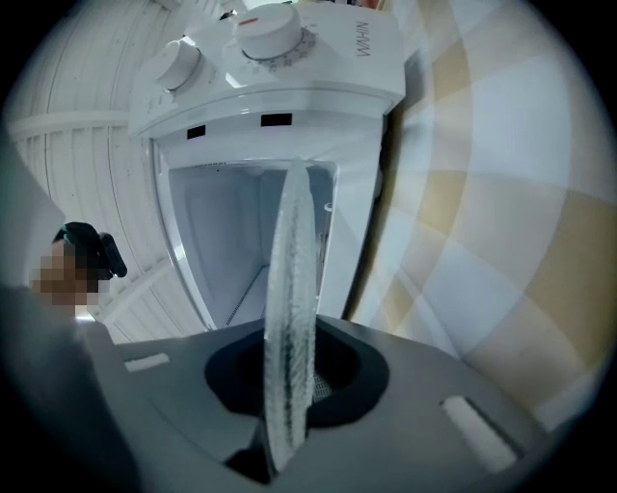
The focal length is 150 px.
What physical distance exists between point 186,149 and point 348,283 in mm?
213

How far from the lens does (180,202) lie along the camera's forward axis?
0.446ft

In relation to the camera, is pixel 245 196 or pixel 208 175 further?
pixel 245 196

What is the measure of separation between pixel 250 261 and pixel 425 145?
15.64 inches

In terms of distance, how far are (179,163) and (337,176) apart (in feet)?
0.515

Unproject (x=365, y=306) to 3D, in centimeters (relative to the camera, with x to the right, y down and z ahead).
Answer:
(6.4, 6.8, 14.4)

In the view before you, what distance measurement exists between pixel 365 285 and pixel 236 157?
18.0cm

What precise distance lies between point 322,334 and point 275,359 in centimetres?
3.2

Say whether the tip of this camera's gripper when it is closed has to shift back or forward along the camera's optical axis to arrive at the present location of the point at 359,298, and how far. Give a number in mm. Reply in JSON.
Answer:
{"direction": "forward", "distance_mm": 59}

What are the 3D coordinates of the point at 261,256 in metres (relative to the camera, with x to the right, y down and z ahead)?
(-0.137, 0.040, 0.433)

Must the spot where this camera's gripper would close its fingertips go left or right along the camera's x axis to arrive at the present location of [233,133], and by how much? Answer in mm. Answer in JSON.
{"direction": "left", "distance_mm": 53}

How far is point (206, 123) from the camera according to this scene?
0.293 ft

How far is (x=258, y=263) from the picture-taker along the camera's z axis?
0.420m

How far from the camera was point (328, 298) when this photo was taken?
162 mm

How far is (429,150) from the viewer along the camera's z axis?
62 millimetres

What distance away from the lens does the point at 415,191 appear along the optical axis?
0.079 metres

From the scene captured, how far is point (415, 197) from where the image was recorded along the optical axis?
7.9 cm

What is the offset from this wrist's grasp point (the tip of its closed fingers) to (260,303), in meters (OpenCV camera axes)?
(-0.103, 0.093, 0.222)

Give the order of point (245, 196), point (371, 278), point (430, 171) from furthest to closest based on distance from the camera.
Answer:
point (245, 196) → point (371, 278) → point (430, 171)

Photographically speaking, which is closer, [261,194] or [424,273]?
[424,273]

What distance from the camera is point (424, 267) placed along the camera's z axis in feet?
0.224

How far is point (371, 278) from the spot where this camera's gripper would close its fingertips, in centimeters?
8.3

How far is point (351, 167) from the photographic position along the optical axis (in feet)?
0.329

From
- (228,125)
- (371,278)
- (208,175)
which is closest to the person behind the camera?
(228,125)

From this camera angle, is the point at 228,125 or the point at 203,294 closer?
the point at 228,125

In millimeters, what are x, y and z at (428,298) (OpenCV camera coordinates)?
(64, 29, 61)

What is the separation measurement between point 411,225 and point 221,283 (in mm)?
285
